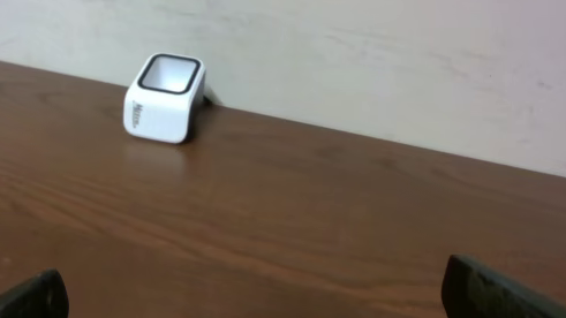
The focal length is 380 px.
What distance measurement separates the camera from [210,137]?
0.517m

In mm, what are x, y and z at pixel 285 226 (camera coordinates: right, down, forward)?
(1, 68, 382)

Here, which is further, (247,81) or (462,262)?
(247,81)

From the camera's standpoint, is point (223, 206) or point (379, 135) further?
point (379, 135)

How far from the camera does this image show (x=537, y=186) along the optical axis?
565mm

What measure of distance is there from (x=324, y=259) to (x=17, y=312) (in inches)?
11.80

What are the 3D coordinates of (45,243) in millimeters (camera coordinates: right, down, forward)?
(-203, 73, 299)

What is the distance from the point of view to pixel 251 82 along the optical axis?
0.597 meters

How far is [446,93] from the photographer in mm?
568

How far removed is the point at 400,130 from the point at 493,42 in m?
0.168

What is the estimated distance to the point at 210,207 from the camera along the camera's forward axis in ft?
1.256

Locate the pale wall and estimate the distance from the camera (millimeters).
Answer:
[342, 23], 540 millimeters

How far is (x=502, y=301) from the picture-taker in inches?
3.03

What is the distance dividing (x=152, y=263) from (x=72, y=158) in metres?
0.194

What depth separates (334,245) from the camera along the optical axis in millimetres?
370

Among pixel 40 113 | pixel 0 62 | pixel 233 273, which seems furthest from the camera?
pixel 0 62

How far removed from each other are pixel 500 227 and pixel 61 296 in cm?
47.4

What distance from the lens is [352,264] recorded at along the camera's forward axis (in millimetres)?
352
